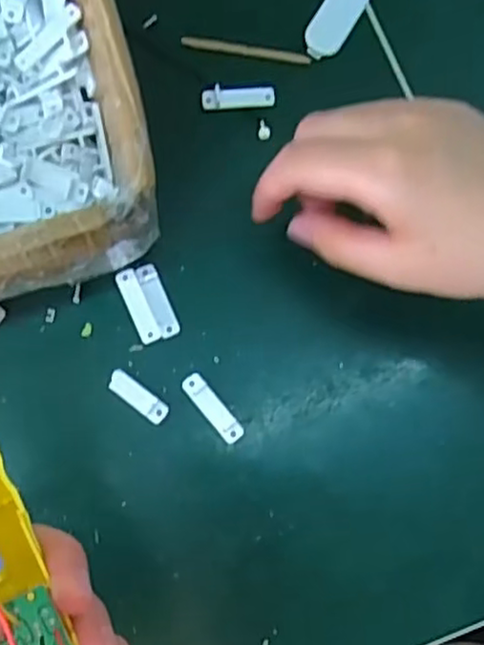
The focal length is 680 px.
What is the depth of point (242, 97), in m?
0.346
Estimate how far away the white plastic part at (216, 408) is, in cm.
32.2
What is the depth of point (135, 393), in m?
0.321
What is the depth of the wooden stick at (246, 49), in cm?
35.9
